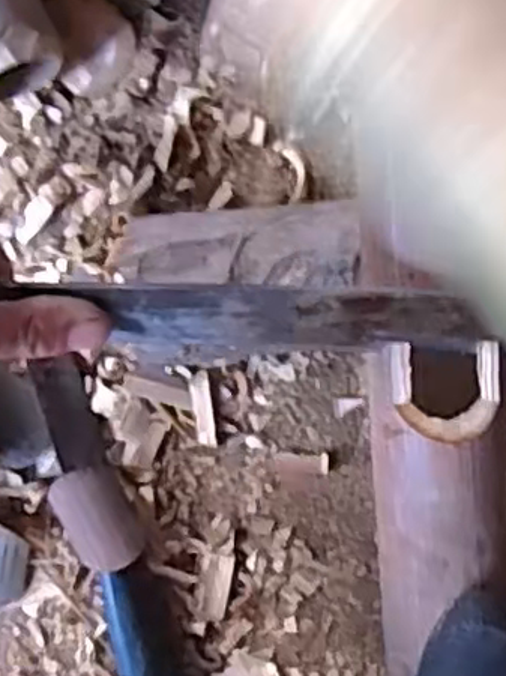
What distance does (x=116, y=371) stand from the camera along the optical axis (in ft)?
1.593

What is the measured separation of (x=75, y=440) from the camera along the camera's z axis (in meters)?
0.488

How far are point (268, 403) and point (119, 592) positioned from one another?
0.408 feet

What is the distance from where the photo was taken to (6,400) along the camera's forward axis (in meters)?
0.484

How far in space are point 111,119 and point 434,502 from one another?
249mm

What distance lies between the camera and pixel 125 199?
469 mm

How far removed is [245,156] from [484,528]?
8.40 inches

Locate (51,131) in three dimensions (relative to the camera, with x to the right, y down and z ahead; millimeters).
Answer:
(-105, -108, 475)

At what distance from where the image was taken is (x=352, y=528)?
49.5cm

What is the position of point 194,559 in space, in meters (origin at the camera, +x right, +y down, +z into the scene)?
(-0.031, 0.118, 0.507)

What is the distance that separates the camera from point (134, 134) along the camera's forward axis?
473 millimetres

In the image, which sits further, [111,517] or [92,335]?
[111,517]

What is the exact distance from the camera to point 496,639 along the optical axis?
0.383 m

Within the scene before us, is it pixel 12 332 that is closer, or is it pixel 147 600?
pixel 12 332

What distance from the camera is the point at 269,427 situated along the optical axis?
0.492m

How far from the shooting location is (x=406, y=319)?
1.232 ft

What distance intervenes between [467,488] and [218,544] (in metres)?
0.159

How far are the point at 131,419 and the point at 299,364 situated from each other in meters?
0.093

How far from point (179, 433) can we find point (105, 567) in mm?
77

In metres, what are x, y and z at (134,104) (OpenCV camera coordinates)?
(-0.061, -0.121, 0.468)
